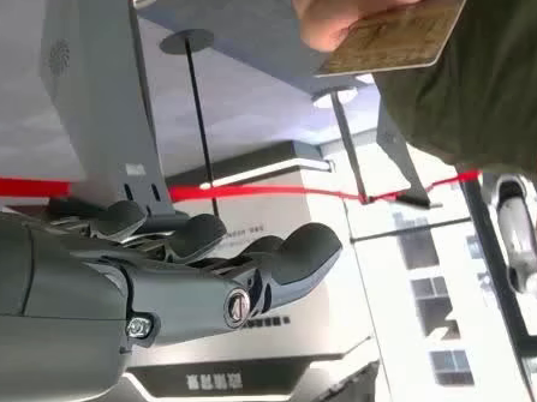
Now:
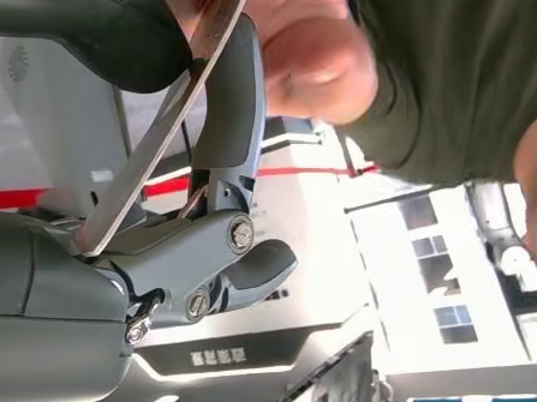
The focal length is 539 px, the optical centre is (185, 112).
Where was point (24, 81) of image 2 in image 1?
[64, 73]
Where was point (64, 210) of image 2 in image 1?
[93, 203]
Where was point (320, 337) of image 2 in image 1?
[320, 367]
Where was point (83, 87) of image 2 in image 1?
[120, 83]
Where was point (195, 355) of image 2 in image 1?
[190, 379]
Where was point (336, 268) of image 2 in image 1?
[340, 298]
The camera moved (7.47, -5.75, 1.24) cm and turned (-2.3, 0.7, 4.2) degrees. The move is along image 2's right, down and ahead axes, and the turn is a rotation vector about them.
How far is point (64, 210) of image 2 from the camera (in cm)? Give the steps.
Same point in image 1: (93, 203)
Lens distortion: small
Corrected for the turn = (93, 203) rotated by (2.3, -0.7, -4.2) degrees = (93, 188)
Parallax in x = 93 − 64 = 29 px
Pixels from centre = 93 − 185 = -92 px
Depth = (focal length × move right − pixels from centre × move ahead) / parallax = (539 × 7.47 − (-92) × 1.24) / 29 = (4026.33 − (-114.08)) / 29 = 4140.41 / 29 = 142.8 cm
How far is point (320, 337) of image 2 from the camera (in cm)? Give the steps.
Same point in image 1: (320, 367)
Lens distortion: small
Corrected for the turn = (320, 367) rotated by (2.3, -0.7, -4.2) degrees = (328, 330)
Parallax in x = 328 − 320 = 8 px, too small to triangulate
Depth ≈ 611.0 cm
